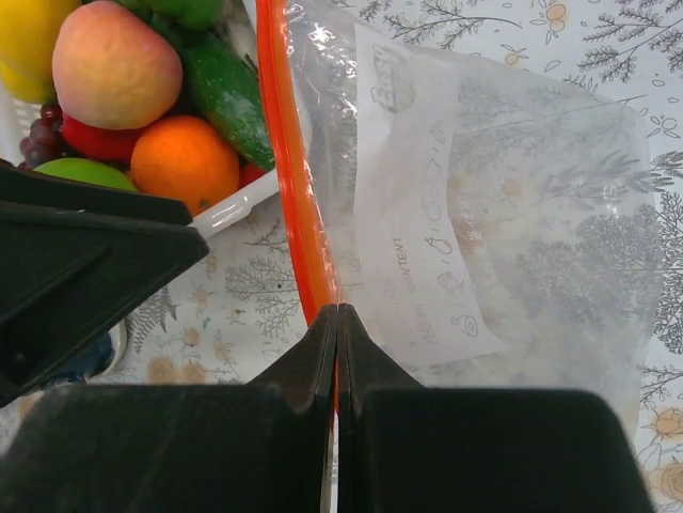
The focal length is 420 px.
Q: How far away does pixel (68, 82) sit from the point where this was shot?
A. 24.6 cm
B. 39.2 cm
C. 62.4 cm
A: A
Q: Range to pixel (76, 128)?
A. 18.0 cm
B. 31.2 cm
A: B
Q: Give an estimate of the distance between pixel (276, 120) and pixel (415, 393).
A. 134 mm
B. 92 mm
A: A
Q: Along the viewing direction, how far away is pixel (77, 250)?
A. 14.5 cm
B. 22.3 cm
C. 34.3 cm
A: A
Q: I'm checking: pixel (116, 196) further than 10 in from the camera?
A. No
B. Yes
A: A
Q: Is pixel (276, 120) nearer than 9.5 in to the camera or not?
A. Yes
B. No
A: A
